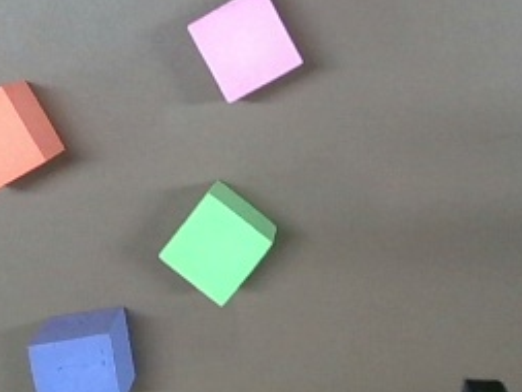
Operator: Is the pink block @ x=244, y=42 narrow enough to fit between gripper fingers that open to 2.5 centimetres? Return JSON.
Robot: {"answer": false}
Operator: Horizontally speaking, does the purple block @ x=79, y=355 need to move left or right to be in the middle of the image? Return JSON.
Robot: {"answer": "right"}
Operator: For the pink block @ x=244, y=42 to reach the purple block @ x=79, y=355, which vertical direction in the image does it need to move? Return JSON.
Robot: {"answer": "down"}
